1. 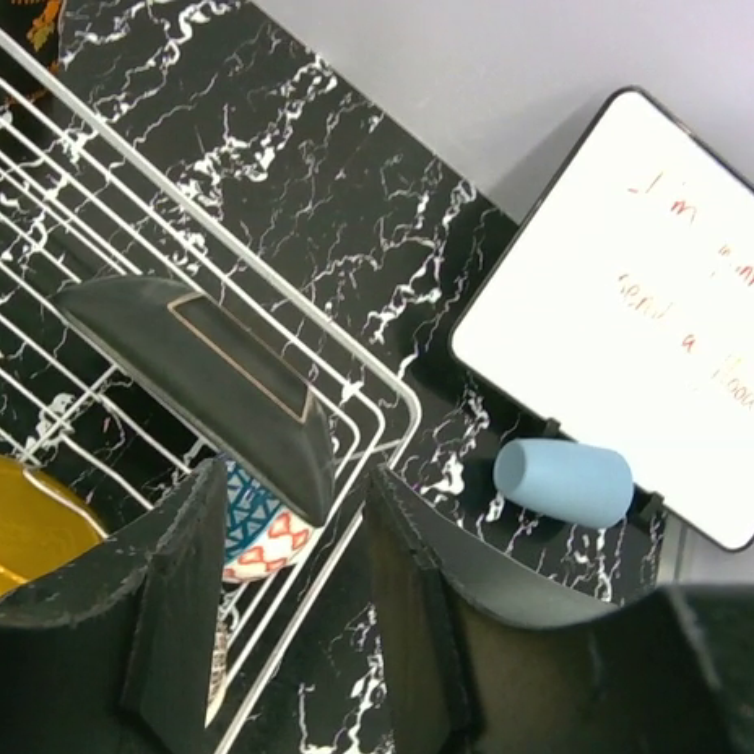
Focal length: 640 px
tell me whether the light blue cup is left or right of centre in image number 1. right
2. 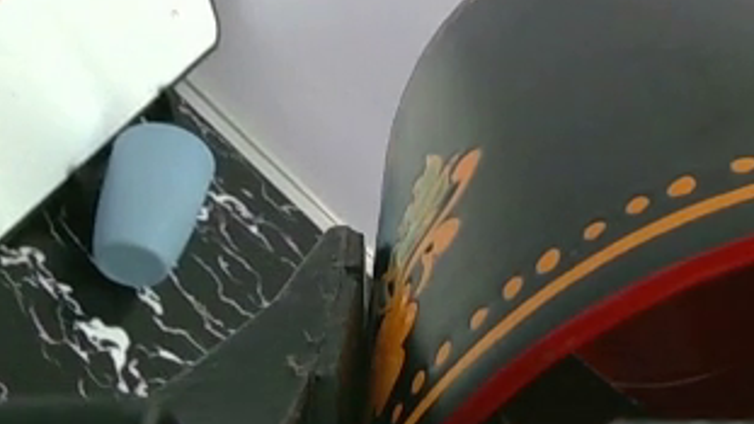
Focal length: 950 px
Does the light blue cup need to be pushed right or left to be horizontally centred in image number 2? right
